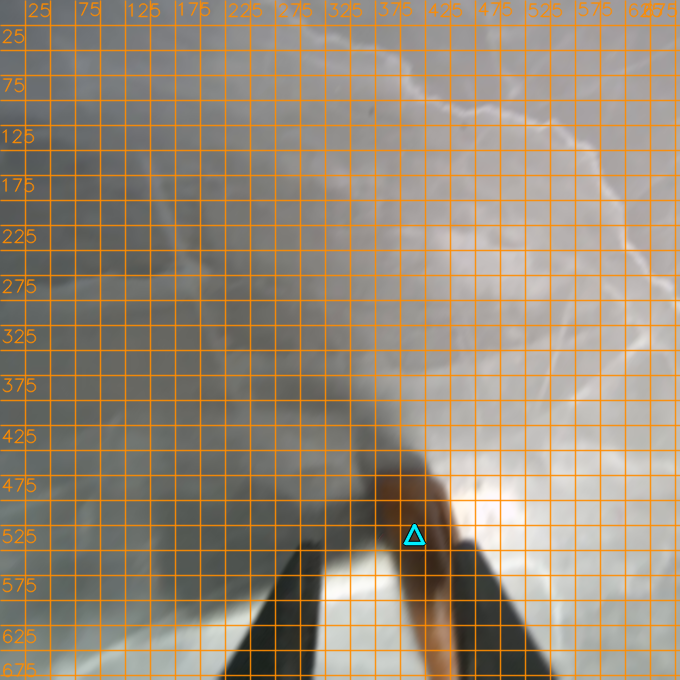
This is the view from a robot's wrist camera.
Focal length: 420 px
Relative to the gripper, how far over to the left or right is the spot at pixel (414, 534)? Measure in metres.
0.007 m right.
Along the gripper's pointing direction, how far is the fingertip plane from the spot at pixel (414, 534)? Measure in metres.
0.007 m or so.
